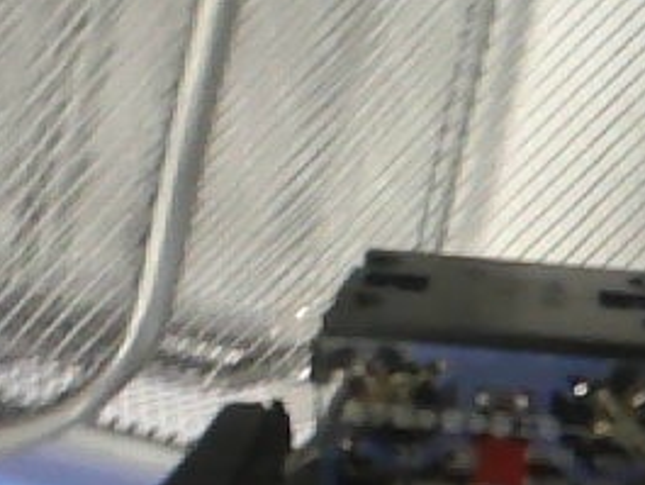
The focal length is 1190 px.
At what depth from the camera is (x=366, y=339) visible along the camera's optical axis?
10.9 cm

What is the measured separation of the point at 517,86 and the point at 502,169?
0.024m

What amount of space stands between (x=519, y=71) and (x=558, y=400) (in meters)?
0.240

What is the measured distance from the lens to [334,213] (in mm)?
352

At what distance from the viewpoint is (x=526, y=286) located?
12.5 cm

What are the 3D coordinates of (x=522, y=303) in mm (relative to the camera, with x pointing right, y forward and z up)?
(20, 118, -6)

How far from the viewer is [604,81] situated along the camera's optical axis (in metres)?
0.327

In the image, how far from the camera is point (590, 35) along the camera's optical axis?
0.327m

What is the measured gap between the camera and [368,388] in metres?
0.109

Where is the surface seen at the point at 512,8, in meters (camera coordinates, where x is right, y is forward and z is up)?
(0.053, 0.333, 0.066)

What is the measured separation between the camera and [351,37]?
33.5 centimetres

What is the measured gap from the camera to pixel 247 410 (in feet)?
0.394

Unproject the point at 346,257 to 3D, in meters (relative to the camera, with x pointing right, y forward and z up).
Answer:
(0.007, 0.351, -0.004)

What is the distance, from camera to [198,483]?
104 mm

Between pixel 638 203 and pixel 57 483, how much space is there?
0.185m

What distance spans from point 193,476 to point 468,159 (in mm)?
246
